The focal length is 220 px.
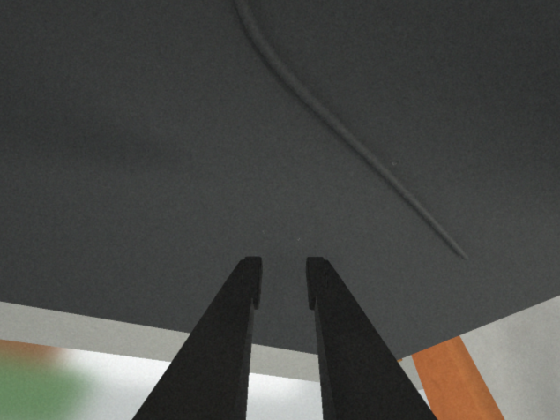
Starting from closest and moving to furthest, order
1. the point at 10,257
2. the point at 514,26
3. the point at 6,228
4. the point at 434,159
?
the point at 514,26, the point at 434,159, the point at 6,228, the point at 10,257

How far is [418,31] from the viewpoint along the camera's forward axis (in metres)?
0.089

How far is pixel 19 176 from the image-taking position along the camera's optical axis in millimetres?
139

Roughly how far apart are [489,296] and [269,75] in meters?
0.282

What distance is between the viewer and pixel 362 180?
0.135m

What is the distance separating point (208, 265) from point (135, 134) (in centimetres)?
11.8

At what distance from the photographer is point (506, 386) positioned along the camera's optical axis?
414 millimetres

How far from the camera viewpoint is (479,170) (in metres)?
0.129

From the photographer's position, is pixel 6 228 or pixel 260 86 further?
pixel 6 228

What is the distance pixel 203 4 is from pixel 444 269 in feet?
0.784

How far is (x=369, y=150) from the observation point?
0.119m

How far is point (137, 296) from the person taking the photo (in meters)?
0.235

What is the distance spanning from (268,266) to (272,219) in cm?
5.7

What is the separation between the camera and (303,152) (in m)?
0.124

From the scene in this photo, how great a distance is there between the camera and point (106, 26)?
0.294 feet

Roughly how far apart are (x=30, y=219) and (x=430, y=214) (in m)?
0.280

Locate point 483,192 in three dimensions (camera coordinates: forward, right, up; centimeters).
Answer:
(13.9, 12.6, 1.1)

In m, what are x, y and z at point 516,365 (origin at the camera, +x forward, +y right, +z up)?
(0.410, 0.431, -0.284)

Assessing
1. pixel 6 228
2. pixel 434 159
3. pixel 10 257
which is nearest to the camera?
pixel 434 159

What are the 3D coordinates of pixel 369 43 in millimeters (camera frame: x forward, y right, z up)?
(92, 37, 68)

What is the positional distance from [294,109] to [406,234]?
0.122m

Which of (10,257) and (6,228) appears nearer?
(6,228)

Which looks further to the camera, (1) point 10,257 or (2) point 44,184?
(1) point 10,257
